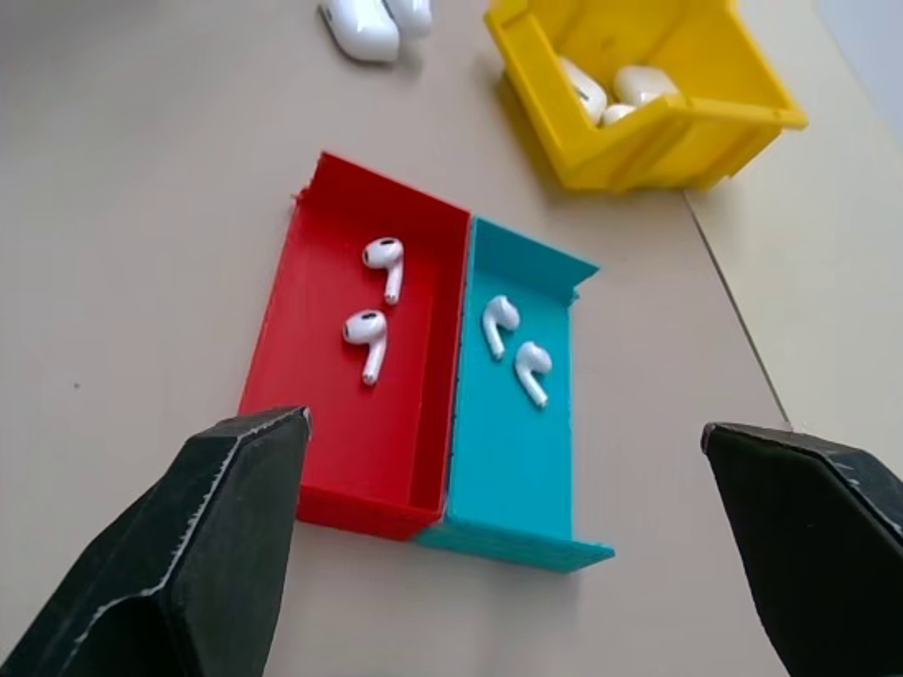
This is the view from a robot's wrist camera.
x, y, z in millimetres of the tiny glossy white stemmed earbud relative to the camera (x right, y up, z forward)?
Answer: (30, 16, 307)
